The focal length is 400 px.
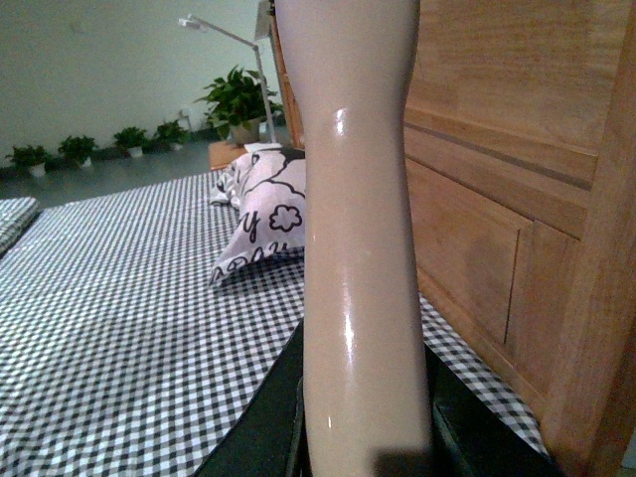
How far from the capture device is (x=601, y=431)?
15.45 inches

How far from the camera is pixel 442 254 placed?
0.62 meters

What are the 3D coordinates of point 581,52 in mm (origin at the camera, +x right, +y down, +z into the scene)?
(219, -159, 325)

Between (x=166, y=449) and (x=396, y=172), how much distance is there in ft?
1.82

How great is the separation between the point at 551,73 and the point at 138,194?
1.43 meters

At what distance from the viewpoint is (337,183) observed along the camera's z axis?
87 mm

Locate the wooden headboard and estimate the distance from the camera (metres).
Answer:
[496, 120], 0.441 metres

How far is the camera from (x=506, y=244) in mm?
472

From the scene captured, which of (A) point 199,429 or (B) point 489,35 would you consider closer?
(B) point 489,35

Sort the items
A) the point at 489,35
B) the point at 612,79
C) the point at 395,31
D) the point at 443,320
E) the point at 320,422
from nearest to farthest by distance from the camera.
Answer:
the point at 320,422
the point at 395,31
the point at 612,79
the point at 489,35
the point at 443,320

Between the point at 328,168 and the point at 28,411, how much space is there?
727mm

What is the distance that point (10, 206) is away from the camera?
1.39 metres

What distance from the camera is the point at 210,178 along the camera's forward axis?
1.53m

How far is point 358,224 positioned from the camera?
0.269 feet

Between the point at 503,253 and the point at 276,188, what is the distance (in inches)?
19.06

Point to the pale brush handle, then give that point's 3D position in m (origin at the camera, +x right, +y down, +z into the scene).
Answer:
[358,199], at (0.008, -0.009, 0.084)

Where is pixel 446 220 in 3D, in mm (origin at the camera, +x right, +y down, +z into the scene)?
(191, -34, 589)

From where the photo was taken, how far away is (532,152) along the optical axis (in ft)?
1.32
